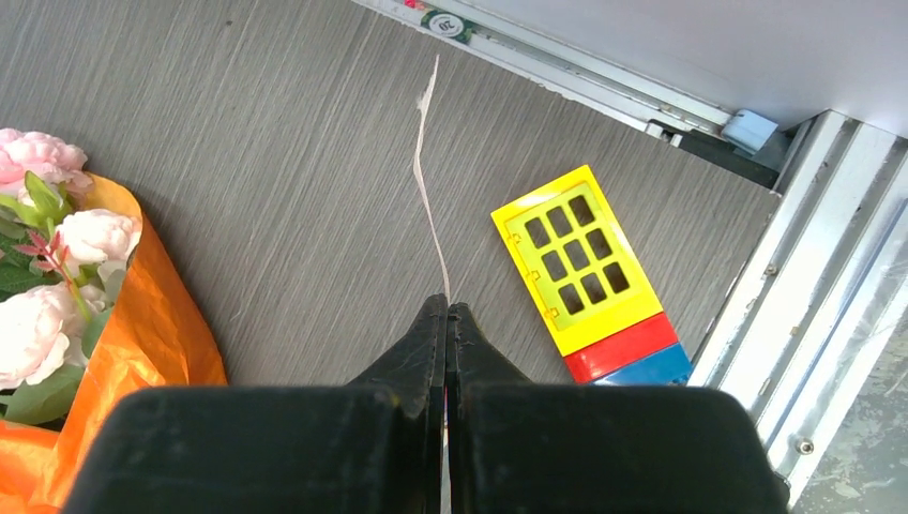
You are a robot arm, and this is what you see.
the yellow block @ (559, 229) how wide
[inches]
2.5 inches.
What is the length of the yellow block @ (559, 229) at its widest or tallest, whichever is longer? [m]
0.094 metres.
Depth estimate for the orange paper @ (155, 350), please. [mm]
261 millimetres.
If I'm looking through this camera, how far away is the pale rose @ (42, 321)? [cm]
26.8 centimetres.
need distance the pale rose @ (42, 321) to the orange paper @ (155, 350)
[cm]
7.3 centimetres.
